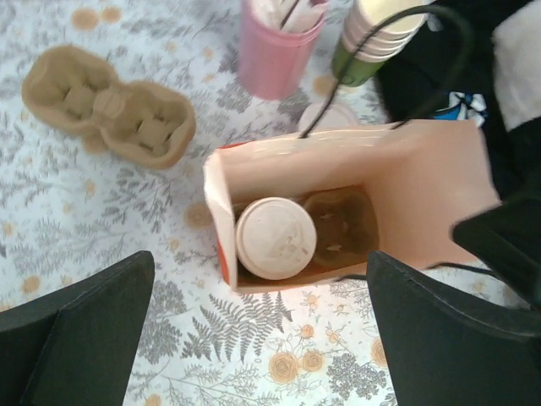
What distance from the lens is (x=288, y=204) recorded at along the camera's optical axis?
15.68 inches

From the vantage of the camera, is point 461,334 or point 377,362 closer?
point 461,334

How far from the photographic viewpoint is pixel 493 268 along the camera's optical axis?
0.765 ft

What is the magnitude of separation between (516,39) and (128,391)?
0.719 metres

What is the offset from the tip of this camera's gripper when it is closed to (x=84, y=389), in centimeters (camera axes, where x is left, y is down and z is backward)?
(4.4, 2.7, 5.9)

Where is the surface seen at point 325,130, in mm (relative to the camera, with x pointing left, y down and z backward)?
(-43, -57, -286)

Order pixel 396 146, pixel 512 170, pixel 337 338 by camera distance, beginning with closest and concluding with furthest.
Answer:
pixel 396 146 < pixel 337 338 < pixel 512 170

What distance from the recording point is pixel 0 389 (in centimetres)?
6.2

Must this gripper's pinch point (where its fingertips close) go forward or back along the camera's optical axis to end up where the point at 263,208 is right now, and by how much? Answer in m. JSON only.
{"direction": "forward", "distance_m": 0.242}

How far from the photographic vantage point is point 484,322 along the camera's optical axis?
0.073 meters

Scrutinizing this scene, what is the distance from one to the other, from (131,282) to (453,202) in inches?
11.54

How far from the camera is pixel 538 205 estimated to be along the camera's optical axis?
0.202 metres

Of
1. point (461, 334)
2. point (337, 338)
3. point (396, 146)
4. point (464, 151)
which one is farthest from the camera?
point (337, 338)

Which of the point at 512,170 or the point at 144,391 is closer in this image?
the point at 144,391

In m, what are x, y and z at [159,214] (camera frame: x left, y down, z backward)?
(0.157, 0.016, -0.510)

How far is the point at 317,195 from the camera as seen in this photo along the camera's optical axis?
0.504 meters

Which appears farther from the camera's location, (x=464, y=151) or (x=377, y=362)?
(x=377, y=362)

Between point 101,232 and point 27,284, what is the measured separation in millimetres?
112

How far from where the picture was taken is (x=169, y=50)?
0.566 meters

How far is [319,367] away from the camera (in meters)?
0.496

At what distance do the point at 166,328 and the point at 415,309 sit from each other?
1.444 ft

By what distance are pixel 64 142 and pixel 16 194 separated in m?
0.094

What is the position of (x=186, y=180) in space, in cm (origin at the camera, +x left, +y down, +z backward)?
(12.2, -3.2, -52.6)

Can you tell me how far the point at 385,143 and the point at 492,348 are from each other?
27.9 cm

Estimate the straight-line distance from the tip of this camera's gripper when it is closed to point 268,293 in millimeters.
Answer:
375

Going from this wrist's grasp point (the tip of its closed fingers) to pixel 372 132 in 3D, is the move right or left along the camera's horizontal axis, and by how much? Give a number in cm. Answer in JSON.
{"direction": "right", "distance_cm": 8.6}

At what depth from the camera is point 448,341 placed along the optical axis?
0.275 ft
